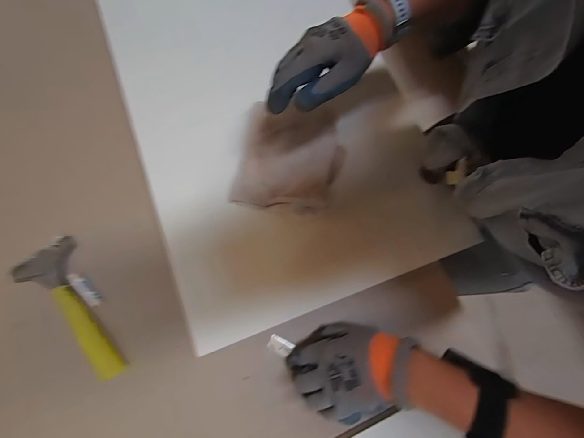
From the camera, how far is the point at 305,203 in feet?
1.346

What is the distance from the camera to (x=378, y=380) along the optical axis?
296 millimetres

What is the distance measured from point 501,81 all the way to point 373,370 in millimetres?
289

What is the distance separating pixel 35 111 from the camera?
1495 mm

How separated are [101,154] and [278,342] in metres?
1.998

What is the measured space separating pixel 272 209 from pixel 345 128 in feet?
0.587

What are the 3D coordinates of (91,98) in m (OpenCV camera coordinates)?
(-1.094, -0.655, 1.583)

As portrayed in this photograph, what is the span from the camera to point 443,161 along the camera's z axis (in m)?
0.358

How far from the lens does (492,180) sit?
0.247 metres

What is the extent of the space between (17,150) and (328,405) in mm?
2059

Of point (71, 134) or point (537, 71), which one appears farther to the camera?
point (71, 134)

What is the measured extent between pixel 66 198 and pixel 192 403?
5.437 ft

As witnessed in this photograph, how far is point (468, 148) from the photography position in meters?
0.325

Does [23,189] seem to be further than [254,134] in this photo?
Yes

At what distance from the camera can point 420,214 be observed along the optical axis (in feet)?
1.442

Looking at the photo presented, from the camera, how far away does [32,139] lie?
5.204 ft

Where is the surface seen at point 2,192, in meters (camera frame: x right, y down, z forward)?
(-1.654, -0.152, 1.658)

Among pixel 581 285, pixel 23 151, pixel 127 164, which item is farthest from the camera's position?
pixel 127 164

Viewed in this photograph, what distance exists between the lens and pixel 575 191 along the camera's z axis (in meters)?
0.178

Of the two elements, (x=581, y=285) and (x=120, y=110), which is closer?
(x=581, y=285)

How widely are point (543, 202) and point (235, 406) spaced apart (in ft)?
7.808

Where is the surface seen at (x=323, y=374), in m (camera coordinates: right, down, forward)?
(0.034, 0.170, 0.318)

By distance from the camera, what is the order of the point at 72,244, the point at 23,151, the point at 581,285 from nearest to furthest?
the point at 581,285, the point at 72,244, the point at 23,151
